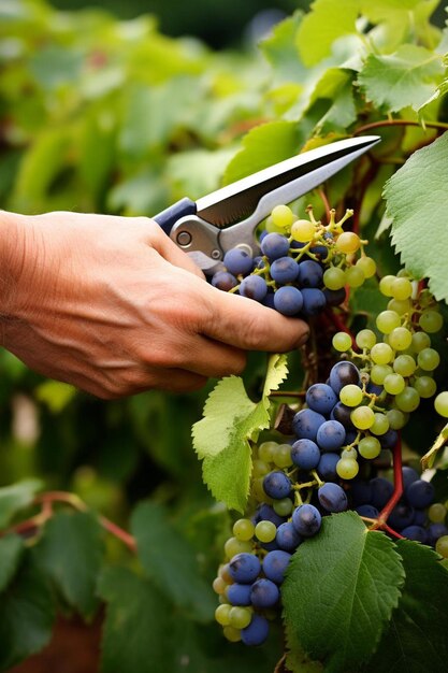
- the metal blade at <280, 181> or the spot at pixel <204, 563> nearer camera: the metal blade at <280, 181>
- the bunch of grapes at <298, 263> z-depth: 742 mm
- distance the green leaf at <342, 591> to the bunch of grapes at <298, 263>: 196 mm
